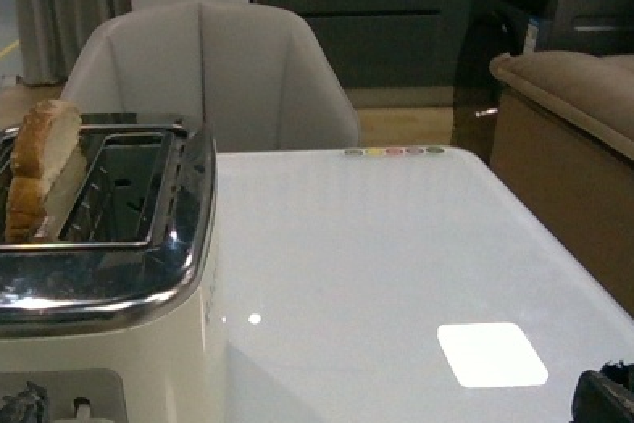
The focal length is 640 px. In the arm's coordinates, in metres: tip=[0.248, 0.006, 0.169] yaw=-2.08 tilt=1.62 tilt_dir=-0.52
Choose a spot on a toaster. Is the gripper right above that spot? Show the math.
Toaster: at (52, 338)
Where the gripper would land: below the picture
Offset right in the picture ≈ -0.079 m
Offset up in the picture ≈ 0.125 m
Picture right, in the arm's axes = (cos(yaw), sin(yaw)) = (cos(-2.08), sin(-2.08)) = (-0.487, -0.873)
Picture up, in the arm's axes = (-sin(yaw), cos(yaw)) = (0.873, -0.487)
Move = offset right · picture right + offset up · picture up = -0.079 · (-0.487, -0.873) + 0.125 · (0.873, -0.487) = (0.148, 0.008) m
Target = tip + move = (0.248, 0.006) + (0.148, 0.008) = (0.396, 0.014) m
Distance to move = √(0.148² + 0.008²) = 0.148 m
Lined up (within 0.02 m)? 0.148 ≥ 0.02, so no
